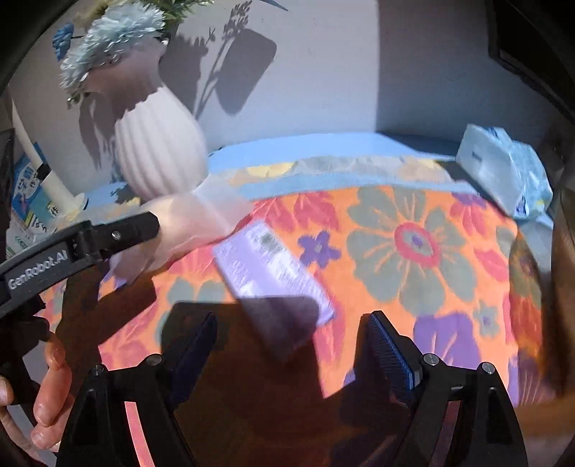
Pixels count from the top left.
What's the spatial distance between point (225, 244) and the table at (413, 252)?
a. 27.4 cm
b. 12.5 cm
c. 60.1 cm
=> b.
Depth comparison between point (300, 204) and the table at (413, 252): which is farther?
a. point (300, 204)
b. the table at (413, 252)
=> a.
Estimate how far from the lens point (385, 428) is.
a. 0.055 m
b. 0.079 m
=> b.
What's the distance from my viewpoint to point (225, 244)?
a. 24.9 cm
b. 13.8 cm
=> b.
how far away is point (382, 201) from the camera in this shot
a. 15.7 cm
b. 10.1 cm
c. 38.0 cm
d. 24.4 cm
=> a.
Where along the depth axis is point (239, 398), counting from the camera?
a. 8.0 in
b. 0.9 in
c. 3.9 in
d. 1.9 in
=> c.
